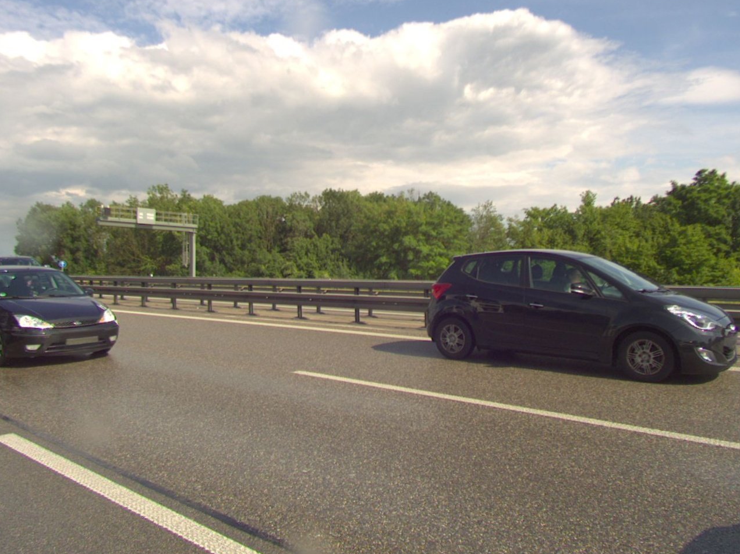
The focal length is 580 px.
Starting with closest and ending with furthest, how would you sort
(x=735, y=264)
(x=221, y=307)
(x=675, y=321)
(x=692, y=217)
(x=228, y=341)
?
(x=675, y=321)
(x=228, y=341)
(x=221, y=307)
(x=735, y=264)
(x=692, y=217)

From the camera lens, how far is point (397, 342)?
1052 cm

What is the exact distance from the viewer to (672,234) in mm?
51240

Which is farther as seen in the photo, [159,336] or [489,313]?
[159,336]

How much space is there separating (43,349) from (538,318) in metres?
7.19

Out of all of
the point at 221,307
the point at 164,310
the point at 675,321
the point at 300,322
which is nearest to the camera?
the point at 675,321

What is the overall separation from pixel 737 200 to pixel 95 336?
56031mm

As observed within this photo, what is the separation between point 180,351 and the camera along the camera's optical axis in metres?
9.70

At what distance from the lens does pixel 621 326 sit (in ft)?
24.7

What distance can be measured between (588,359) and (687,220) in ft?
182

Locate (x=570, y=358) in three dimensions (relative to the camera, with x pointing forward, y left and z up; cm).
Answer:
(772, -260, -103)

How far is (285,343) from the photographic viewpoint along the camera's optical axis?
422 inches

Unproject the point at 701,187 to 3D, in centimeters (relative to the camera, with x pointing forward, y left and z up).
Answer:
(5326, -2965, 786)

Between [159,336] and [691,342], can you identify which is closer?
[691,342]

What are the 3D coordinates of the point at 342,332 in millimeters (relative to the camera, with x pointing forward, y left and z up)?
(12263, 595, -1125)

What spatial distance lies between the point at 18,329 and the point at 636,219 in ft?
186

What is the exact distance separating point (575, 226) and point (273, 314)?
42.1 meters

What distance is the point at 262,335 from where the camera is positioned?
38.8 ft

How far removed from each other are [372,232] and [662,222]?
2531 centimetres

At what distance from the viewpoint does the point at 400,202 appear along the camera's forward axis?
52966mm

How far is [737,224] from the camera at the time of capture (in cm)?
5164

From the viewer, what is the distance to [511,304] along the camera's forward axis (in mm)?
8065

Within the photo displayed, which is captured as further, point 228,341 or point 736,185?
point 736,185
